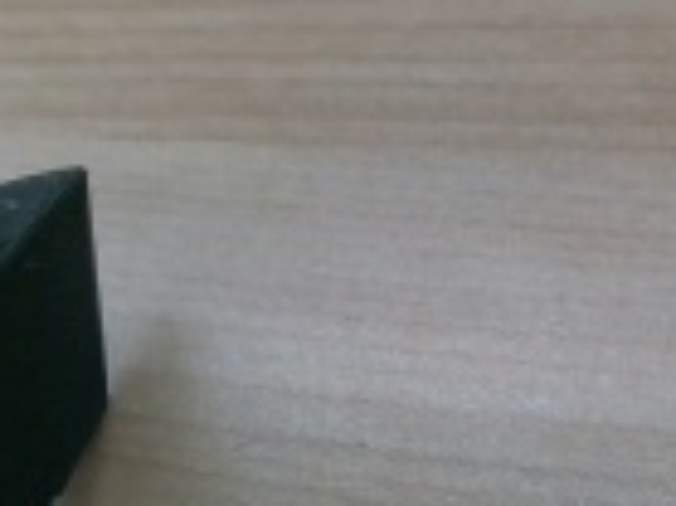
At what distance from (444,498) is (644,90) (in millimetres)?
50

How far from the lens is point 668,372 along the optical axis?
10.2cm

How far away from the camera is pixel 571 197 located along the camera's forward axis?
0.363 feet

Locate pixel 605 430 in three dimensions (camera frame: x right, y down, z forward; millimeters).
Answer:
(26, 17, 100)

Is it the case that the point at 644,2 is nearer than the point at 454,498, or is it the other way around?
the point at 454,498

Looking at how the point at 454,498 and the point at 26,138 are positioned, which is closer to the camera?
the point at 454,498

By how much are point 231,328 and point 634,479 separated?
42 millimetres

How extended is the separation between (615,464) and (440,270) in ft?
0.08

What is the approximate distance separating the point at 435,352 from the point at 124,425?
31 millimetres

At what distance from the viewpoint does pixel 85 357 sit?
0.09m

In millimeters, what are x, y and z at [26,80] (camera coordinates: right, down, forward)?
(-35, -20, 124)

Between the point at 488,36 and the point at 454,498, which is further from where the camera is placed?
the point at 488,36

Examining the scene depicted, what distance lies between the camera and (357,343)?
0.11 m

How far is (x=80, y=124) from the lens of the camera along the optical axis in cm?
12.1

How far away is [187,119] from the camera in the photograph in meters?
0.12

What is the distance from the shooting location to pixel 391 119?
117 mm

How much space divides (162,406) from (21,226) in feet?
0.10

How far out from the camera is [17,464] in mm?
78

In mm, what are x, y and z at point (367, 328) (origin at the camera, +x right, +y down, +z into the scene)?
(3, 7, 107)

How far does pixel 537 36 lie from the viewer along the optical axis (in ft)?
0.39

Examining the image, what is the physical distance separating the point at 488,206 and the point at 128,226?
0.125ft
